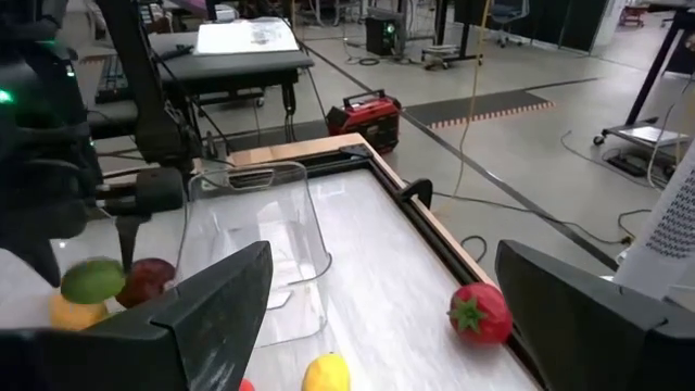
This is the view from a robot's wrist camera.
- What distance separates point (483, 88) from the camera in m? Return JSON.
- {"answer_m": 4.04}
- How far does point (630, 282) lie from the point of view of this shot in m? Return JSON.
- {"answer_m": 1.37}
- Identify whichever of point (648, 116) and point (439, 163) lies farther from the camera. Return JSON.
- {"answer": "point (648, 116)"}
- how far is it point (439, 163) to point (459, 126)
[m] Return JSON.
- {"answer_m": 0.75}
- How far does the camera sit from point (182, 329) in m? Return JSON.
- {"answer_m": 0.06}
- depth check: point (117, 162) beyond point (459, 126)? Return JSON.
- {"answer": false}
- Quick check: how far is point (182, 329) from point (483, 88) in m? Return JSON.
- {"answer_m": 4.45}
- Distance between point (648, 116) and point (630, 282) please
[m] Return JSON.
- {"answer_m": 2.44}
